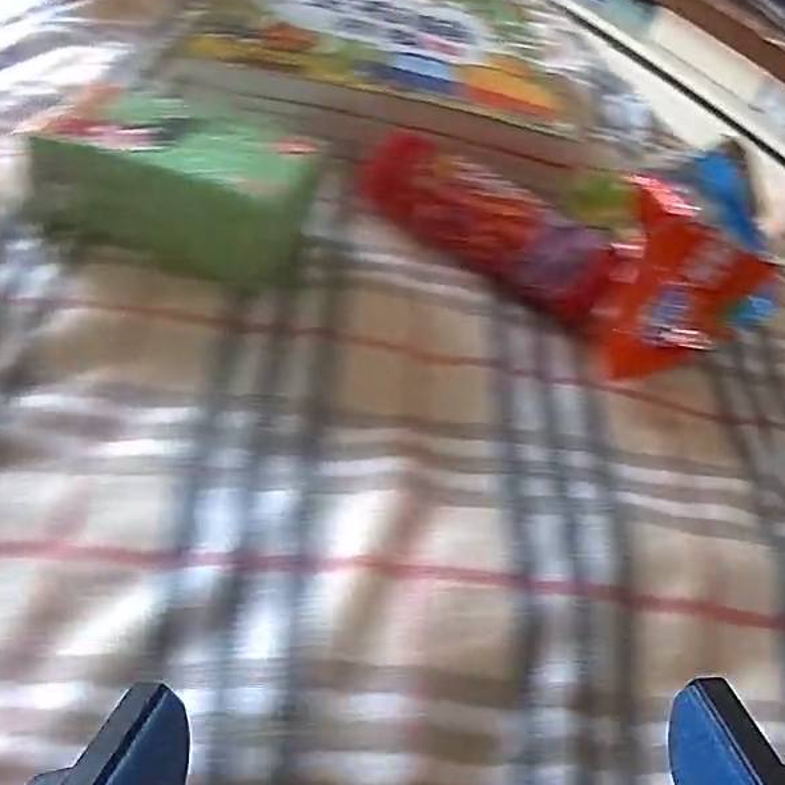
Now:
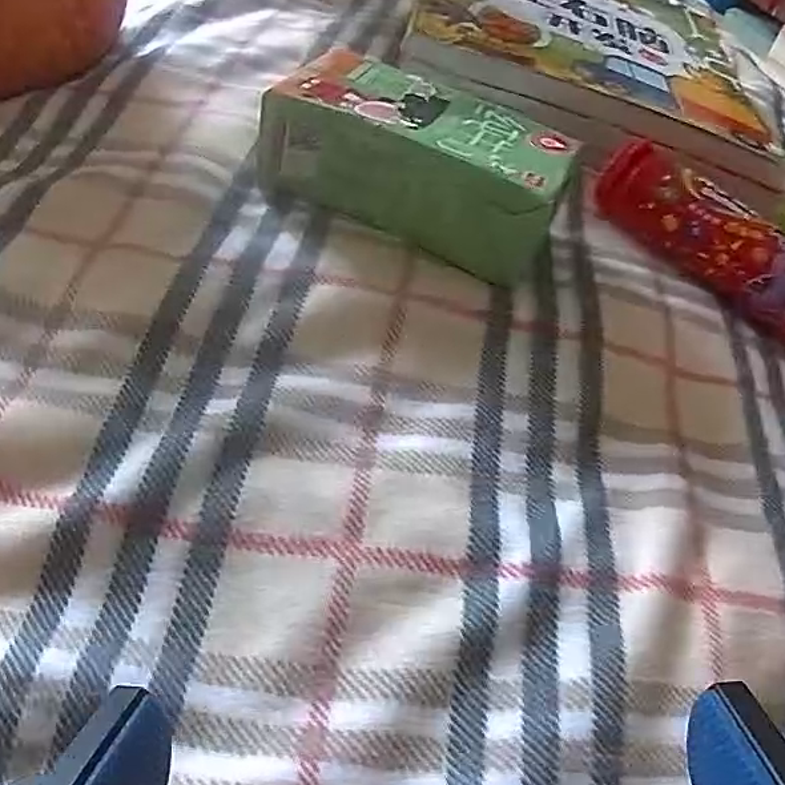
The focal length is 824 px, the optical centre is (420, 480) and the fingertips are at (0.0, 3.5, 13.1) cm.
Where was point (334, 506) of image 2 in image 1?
[51, 510]
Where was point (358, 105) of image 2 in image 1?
[107, 136]
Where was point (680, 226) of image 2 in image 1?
[442, 213]
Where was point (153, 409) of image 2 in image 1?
out of view
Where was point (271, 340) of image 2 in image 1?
[16, 365]
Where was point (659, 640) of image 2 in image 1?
[354, 619]
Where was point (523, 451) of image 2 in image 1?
[239, 447]
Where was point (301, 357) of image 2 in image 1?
[40, 378]
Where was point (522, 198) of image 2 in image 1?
[242, 206]
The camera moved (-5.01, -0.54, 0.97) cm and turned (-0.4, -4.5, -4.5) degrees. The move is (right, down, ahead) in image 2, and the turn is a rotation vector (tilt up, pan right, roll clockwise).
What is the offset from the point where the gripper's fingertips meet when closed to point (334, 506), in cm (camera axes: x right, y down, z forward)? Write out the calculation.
Same point in image 1: (51, 510)
Lens distortion: too large to triangulate
Depth by eye ≈ 16.2 cm
Right of the camera = (x - centre x) · depth / focal length = (334 - 420) · 16.2 / 824 = -1.7 cm
Down from the camera = (y - centre y) · depth / focal length = (506 - 480) · 16.2 / 824 = 0.5 cm
From the fingertips = (right, down, depth) - fingertips = (-1.7, 0.5, 16.2) - (0.0, 3.5, 13.1) = (-1.7, -3.0, 3.1) cm
Between the fingers? no
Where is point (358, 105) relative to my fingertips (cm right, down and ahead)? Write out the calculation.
Same point in image 1: (107, 136)
Lens distortion: too large to triangulate
Depth by eye ≈ 21.0 cm
Right of the camera ≈ -1.7 cm
Down from the camera ≈ -10.3 cm
From the fingertips = (right, down, depth) - fingertips = (-1.7, -10.3, 21.0) - (0.0, 3.5, 13.1) = (-1.7, -13.8, 7.9) cm
Between the fingers? no
